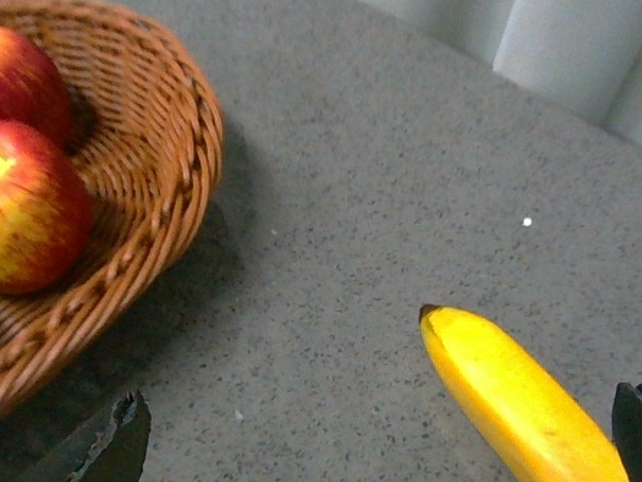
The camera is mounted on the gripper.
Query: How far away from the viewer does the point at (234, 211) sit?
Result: 0.335 m
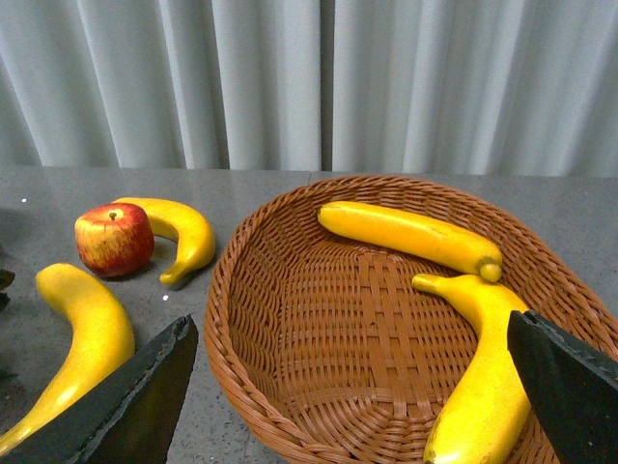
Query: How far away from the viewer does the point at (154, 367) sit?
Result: 0.078 m
